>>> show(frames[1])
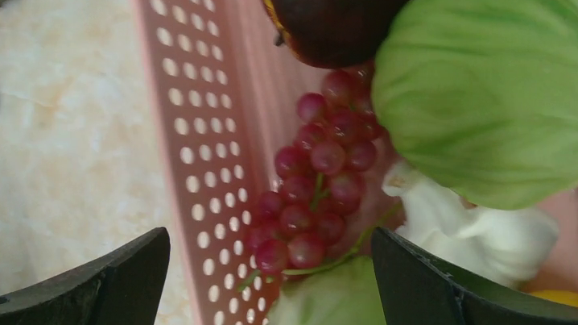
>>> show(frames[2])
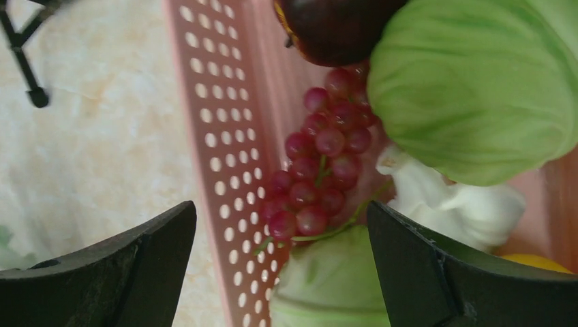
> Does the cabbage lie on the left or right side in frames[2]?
right
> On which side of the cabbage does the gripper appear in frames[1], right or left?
left
